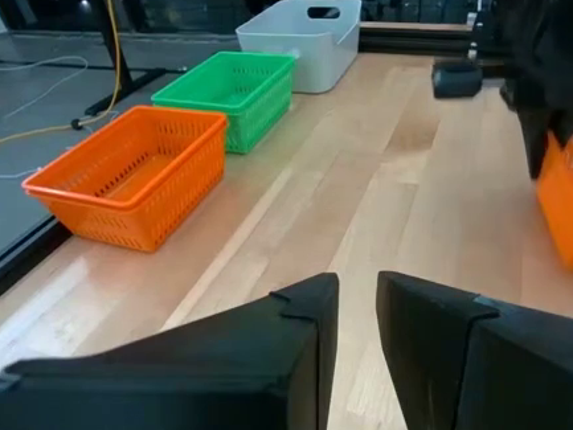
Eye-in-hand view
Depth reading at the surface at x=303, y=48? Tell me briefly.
57.2cm.
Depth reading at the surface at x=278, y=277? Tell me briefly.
35.5cm.
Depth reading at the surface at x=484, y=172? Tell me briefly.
43.8cm.
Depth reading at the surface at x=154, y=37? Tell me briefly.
372.8cm.
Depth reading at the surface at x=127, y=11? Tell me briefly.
360.5cm.
